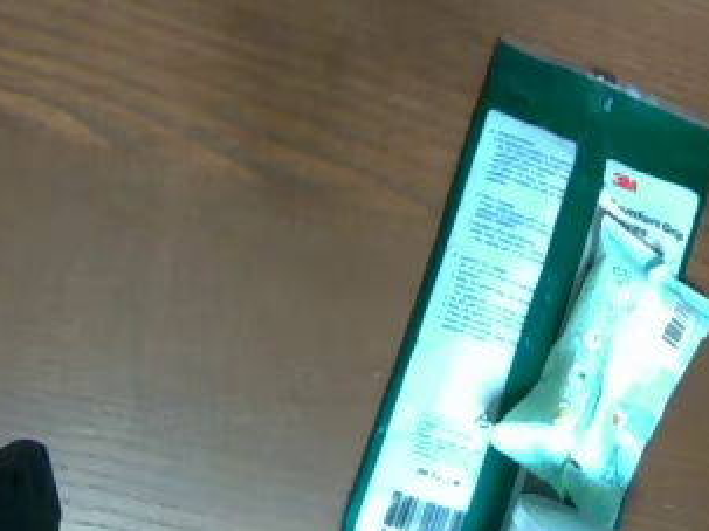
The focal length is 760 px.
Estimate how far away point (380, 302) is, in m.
0.38
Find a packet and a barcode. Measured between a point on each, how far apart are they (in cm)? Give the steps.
Packet: at (579, 426), depth ≈ 35.2 cm
Barcode: at (422, 522), depth ≈ 36.0 cm
Difference in the image plane ≈ 8.7 cm
Depth difference = 36.0 - 35.2 = 0.8 cm
Total distance = √(difference in the image plane² + depth difference²) = √(8.7² + 0.8²) = 8.7 cm
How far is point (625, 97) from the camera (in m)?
0.42
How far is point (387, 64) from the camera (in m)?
0.40
